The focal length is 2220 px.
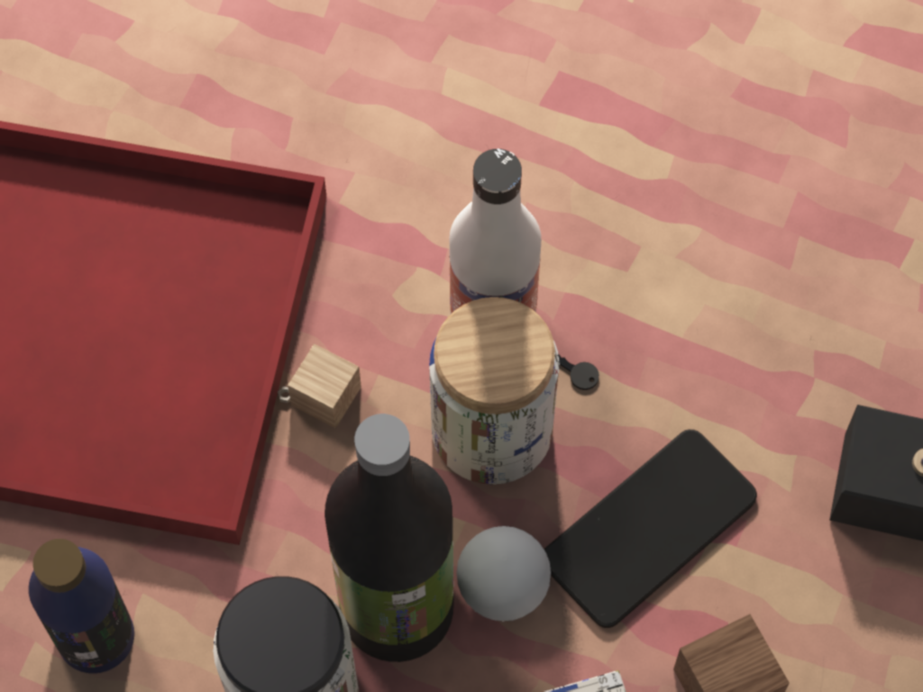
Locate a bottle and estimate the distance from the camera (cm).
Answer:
(495, 237), 140.1 cm

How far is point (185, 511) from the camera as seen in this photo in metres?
1.51

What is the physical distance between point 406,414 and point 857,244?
0.35 m

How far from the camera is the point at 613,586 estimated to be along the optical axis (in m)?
1.48

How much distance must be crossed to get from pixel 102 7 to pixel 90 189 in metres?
0.16

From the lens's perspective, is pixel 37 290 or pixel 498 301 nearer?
pixel 498 301

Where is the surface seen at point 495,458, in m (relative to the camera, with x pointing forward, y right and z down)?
(1.467, 0.022, 0.074)

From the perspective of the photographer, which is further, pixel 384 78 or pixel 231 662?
pixel 384 78

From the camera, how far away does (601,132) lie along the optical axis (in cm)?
163.1

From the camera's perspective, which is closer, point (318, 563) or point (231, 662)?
point (231, 662)

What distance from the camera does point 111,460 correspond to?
59.90 inches

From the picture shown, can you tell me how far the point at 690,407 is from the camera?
1541mm

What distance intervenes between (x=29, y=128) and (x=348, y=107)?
0.23 m

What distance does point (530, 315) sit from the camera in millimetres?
1420

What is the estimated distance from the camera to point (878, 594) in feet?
4.87

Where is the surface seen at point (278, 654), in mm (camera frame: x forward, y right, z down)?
(1330, -110, 185)

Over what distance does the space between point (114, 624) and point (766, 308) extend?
1.672 feet

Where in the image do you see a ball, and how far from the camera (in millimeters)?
[503,573], 1428 millimeters

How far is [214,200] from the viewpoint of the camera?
1.60 meters
